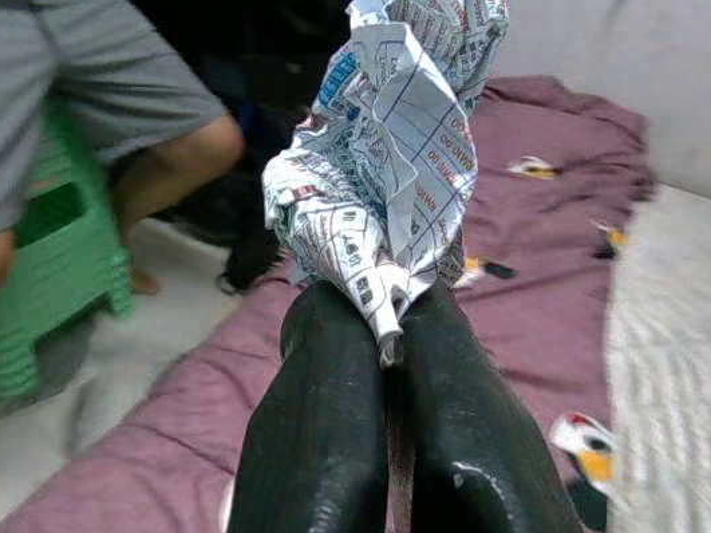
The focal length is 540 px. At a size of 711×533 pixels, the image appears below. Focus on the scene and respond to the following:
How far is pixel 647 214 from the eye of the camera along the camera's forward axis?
1.058 m

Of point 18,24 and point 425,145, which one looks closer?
point 425,145

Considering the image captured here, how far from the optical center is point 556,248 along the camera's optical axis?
81.0cm

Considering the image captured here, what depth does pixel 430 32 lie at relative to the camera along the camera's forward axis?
9.2 cm

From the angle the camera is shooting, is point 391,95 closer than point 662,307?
Yes

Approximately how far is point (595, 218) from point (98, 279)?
88.2 cm

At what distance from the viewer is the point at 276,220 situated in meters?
0.097

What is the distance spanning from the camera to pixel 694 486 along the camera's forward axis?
1.764ft

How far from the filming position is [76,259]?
91.7 centimetres

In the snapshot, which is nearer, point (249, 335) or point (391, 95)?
point (391, 95)

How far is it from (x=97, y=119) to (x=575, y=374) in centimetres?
75.8

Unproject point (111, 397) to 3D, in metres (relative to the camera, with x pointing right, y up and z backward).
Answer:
(-0.464, -0.249, -1.007)

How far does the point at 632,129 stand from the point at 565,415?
32.82 inches

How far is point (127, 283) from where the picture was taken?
1075mm

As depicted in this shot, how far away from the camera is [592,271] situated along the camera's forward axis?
2.606 ft

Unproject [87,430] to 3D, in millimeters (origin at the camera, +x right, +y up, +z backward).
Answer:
(-477, -293, -940)

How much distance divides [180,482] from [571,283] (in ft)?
1.870
